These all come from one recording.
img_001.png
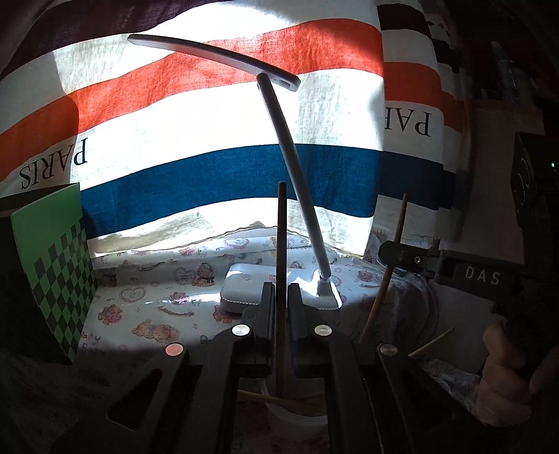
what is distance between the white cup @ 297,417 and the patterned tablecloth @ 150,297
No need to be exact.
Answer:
Estimated: 8 inches.
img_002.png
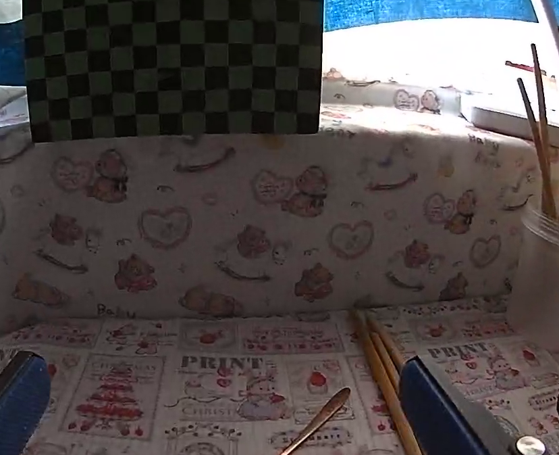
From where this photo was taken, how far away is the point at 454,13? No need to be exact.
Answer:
Maybe 14 inches.
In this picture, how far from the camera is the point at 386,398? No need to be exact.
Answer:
Looks like 9 inches.
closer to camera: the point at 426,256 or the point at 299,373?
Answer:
The point at 299,373 is closest.
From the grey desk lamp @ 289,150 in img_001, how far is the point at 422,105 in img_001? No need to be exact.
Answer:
I get 8 inches.
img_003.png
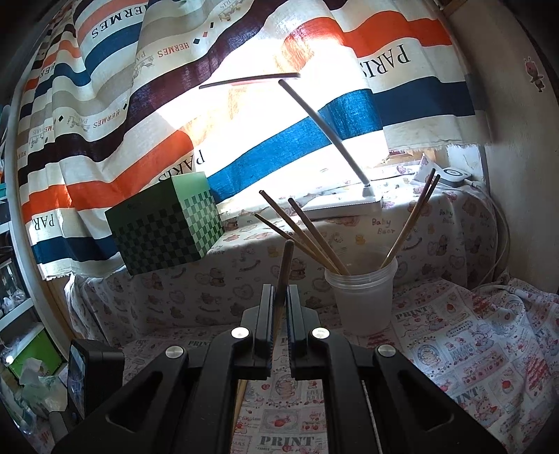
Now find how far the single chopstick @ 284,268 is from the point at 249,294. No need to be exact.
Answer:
About 10 inches apart.
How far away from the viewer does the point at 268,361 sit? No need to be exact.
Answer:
Somewhere near 3 inches.
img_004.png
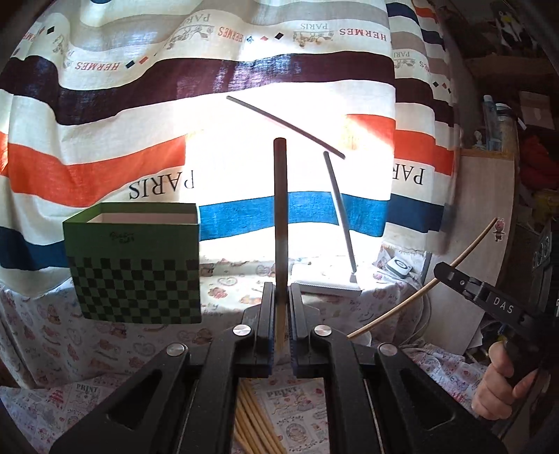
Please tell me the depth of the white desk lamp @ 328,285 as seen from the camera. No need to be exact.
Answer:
Depth: 14 inches.
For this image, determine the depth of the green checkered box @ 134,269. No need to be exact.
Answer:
Around 8 inches.
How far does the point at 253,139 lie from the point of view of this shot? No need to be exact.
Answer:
14 inches, roughly.
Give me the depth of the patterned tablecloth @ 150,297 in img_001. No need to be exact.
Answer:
Around 8 inches.
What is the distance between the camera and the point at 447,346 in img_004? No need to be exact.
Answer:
About 14 inches from the camera.
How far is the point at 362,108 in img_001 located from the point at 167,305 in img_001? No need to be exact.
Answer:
11 inches
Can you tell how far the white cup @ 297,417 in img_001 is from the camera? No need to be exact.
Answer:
5 inches or so.
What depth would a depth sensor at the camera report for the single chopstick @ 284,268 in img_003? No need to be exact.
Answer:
About 5 inches from the camera.
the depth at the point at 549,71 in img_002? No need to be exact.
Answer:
Its depth is about 13 inches.
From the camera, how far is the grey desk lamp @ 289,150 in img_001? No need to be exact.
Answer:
7 inches.
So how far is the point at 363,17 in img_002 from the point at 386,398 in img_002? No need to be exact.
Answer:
It comes to 13 inches.
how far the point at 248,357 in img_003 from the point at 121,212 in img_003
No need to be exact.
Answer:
roughly 14 inches
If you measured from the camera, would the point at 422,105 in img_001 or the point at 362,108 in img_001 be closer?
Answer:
The point at 362,108 in img_001 is the nearer one.
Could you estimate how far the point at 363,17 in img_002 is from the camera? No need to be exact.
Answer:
That's 14 inches.
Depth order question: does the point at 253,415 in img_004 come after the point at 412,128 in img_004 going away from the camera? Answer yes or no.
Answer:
No
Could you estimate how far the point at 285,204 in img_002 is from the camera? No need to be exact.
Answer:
Roughly 11 inches from the viewpoint.
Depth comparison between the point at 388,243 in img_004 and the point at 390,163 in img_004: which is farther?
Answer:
Farther: the point at 388,243 in img_004
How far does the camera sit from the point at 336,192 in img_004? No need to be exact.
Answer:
Estimated at 13 inches.
